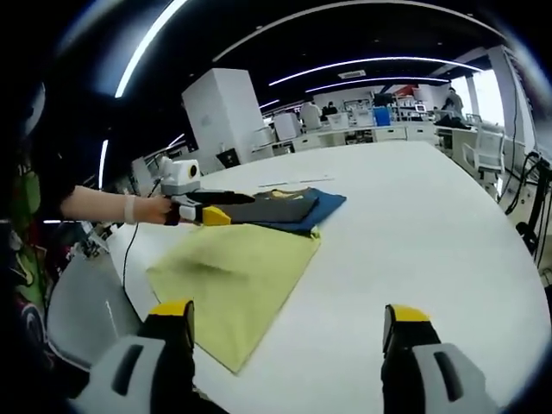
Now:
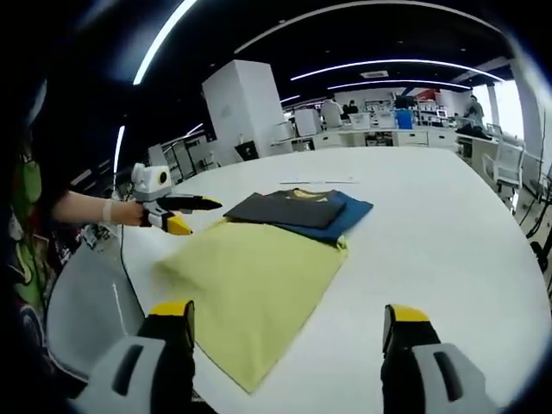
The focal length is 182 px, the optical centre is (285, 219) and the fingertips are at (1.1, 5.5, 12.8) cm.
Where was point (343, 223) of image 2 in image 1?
[317, 216]
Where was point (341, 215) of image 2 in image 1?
[315, 208]
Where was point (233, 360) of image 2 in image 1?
[219, 344]
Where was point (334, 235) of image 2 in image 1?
[307, 226]
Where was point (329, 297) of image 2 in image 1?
[303, 282]
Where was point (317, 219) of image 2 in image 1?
[293, 215]
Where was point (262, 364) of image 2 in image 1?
[245, 346]
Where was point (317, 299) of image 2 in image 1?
[293, 284]
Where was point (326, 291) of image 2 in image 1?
[301, 278]
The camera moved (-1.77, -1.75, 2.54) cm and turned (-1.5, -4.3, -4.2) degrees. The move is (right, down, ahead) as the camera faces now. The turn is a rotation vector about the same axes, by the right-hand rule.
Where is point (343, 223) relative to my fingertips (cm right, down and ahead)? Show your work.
In image 1: (317, 216)
Lens distortion: too large to triangulate
Estimated depth ≈ 31.5 cm
Right of the camera ≈ 10.4 cm
Down from the camera ≈ 0.8 cm
Offset = (right, down, depth) - fingertips = (10.4, 0.8, 31.5) - (1.1, 5.5, 12.8) = (9.3, -4.7, 18.7) cm
Between the fingers? no
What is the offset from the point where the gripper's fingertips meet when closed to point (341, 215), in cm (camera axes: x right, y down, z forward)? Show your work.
In image 1: (315, 208)
Lens distortion: too large to triangulate
Estimated depth ≈ 34.4 cm
Right of the camera ≈ 11.0 cm
Down from the camera ≈ -0.8 cm
Offset = (right, down, depth) - fingertips = (11.0, -0.8, 34.4) - (1.1, 5.5, 12.8) = (9.9, -6.3, 21.6) cm
Between the fingers? no
